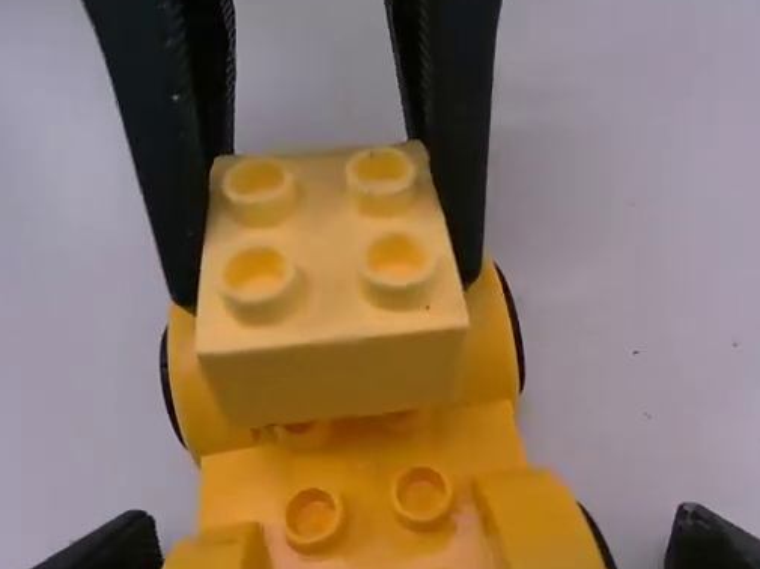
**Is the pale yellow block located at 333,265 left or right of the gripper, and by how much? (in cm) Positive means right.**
-1.0

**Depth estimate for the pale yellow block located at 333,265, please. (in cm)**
7.6

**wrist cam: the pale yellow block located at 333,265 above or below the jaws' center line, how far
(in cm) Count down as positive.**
-4.7

